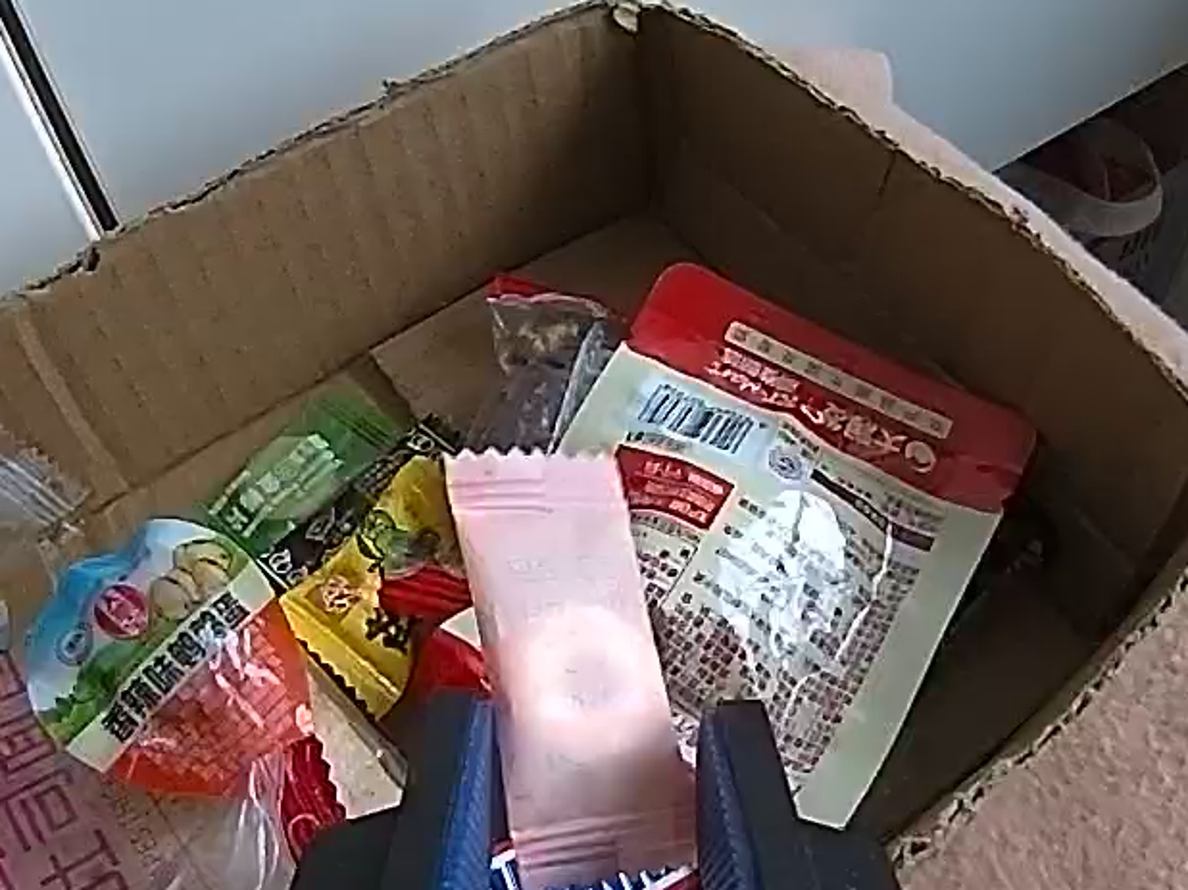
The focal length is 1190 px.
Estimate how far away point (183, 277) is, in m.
0.226
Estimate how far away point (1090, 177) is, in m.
0.630
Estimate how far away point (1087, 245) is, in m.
0.635
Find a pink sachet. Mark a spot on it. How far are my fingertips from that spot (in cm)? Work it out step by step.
Where the fingertips would meet: at (593, 756), depth: about 12.9 cm
Pink sachet: at (593, 764), depth: about 12.4 cm
Ahead = object depth - fingertip depth = 12.4 - 12.9 = -0.5 cm
Right of the fingertips: about 0.0 cm
Down from the fingertips: about -0.1 cm
Distance = sqrt(ahead^2 + right^2 + down^2) = sqrt((-0.5)^2 + 0.0^2 + (-0.1)^2) = 0.5 cm
